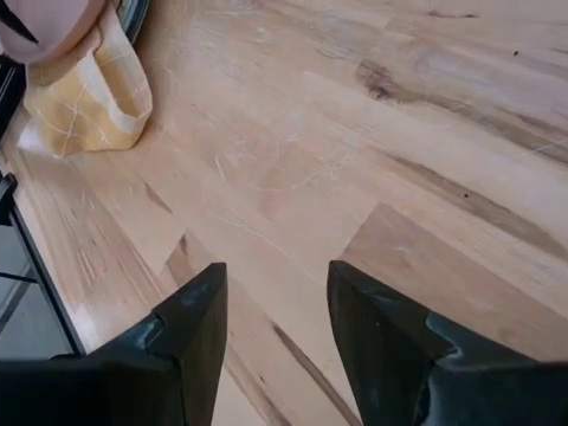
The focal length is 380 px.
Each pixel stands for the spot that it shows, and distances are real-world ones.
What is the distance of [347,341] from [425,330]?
0.032 meters

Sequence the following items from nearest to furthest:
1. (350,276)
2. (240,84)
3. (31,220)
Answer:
(350,276), (240,84), (31,220)

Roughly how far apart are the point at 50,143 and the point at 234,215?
217 mm

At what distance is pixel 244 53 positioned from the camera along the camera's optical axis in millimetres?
271

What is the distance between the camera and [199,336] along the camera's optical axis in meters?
0.065

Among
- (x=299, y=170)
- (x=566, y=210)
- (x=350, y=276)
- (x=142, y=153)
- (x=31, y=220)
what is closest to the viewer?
(x=350, y=276)

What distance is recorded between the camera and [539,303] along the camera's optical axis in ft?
0.520

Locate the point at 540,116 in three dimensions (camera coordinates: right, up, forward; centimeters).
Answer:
(10.8, 4.1, 17.1)

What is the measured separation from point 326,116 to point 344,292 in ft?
0.493

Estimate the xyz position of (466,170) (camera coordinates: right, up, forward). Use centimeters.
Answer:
(8.2, 1.9, 18.2)

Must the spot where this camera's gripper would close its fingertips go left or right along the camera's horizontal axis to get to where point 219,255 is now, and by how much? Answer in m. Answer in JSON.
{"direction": "left", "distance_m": 0.042}

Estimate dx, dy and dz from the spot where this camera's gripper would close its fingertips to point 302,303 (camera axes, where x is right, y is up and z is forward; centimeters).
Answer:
(1.0, -3.1, 10.0)

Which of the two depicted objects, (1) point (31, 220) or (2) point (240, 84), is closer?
(2) point (240, 84)

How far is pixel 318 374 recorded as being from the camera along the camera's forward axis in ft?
0.645

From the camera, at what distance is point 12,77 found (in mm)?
459

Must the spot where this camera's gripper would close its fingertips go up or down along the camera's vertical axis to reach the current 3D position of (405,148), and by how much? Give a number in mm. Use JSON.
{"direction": "up", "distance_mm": 51}

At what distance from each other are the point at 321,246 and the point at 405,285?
4.7 cm

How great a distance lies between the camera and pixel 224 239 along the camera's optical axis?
246mm

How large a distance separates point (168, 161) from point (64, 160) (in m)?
0.169

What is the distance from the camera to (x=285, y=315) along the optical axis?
0.698 ft

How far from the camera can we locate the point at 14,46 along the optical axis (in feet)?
1.131

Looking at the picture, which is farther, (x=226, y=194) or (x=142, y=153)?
(x=142, y=153)

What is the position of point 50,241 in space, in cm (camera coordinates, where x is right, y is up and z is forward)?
(-23.6, -2.9, 36.3)

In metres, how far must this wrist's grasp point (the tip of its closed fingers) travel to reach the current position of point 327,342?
0.103

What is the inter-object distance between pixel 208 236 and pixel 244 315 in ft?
0.195

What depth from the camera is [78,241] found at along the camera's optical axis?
335 mm

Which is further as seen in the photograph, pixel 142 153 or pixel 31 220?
pixel 31 220
